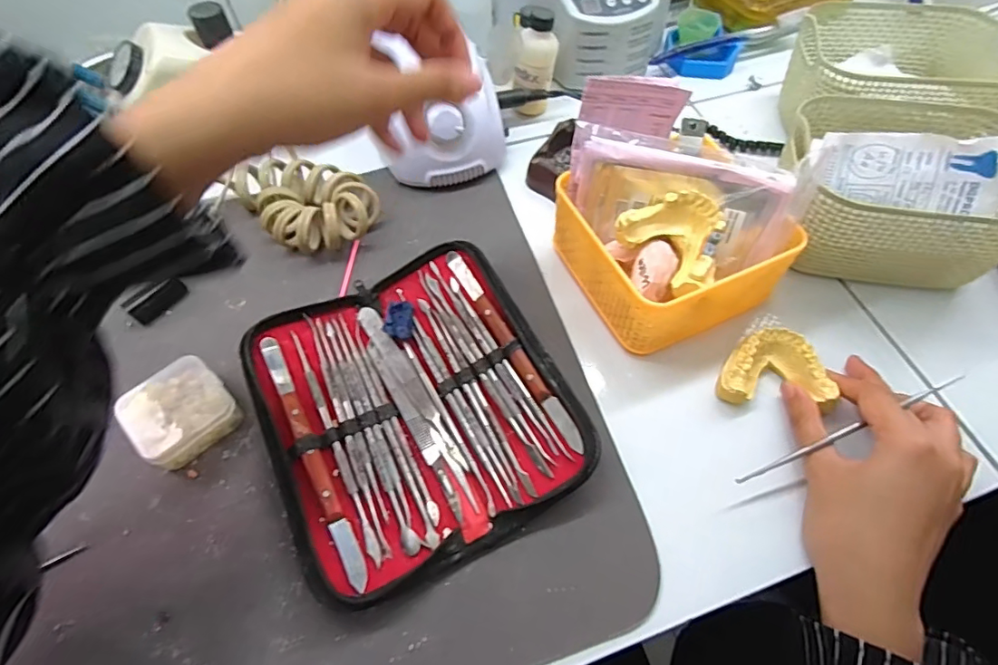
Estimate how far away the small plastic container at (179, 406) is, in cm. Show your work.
Edge pixels: (132, 445), (224, 384)
Physical size ≈ 6.9 cm
Size in the image = √((224 − 132)² + (445 − 384)²) = 110 px
Focal length ≈ 520 px
Distance from the camera = focal length × physical size ÷ size in the image = 520 × 6.9 ÷ 110 = 32.6 cm
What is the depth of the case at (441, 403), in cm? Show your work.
Edge pixels: (293, 539), (581, 402)
Physical size ≈ 20.0 cm
Size in the image = √((581 − 293)² + (539 − 402)²) = 319 px
Distance from the camera = focal length × physical size ÷ size in the image = 520 × 20.0 ÷ 319 = 32.6 cm
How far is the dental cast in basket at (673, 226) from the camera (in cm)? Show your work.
Edge pixels: (614, 226), (725, 226)
Physical size ≈ 7.3 cm
Size in the image = 725 − 614 = 111 px
Distance from the camera = focal length × physical size ÷ size in the image = 520 × 7.3 ÷ 111 = 34.2 cm
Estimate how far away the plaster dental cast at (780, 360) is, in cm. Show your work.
Edge pixels: (715, 383), (840, 391)
Physical size ≈ 8.3 cm
Size in the image = √((840 − 715)² + (391 − 383)²) = 125 px
Distance from the camera = focal length × physical size ÷ size in the image = 520 × 8.3 ÷ 125 = 34.5 cm
